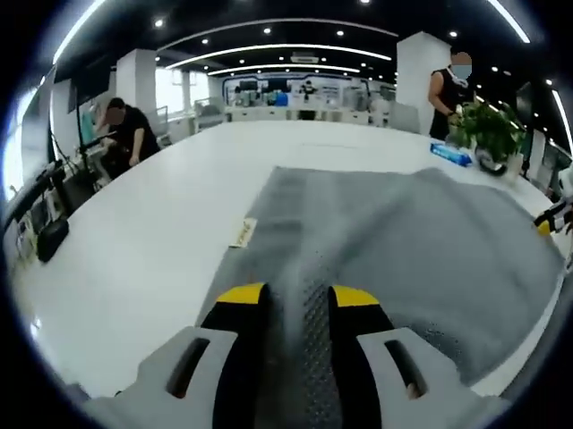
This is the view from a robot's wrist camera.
### So how far away from us is the point at (322, 292) in this picture? Answer in centimeters.
approximately 12cm

### Work out whether the point at (152, 89) or the point at (435, 250) is the more distant one.
the point at (152, 89)

### Estimate how far from the lens the point at (192, 76) is. Answer in centimeters.
approximately 426cm

### How far does the point at (165, 217) lie from the point of view of this shot? Answer in centimeters.
approximately 19cm

### State how much farther from the camera the point at (382, 102) is than the point at (204, 328). Answer in centimeters.
approximately 242cm

### Length of the straight line joining the point at (152, 89) and the point at (435, 250)? Answer in centimeters.
approximately 459cm

### Q: distance between the point at (192, 76) and the point at (165, 217)? Answer in centimeters.
approximately 656cm

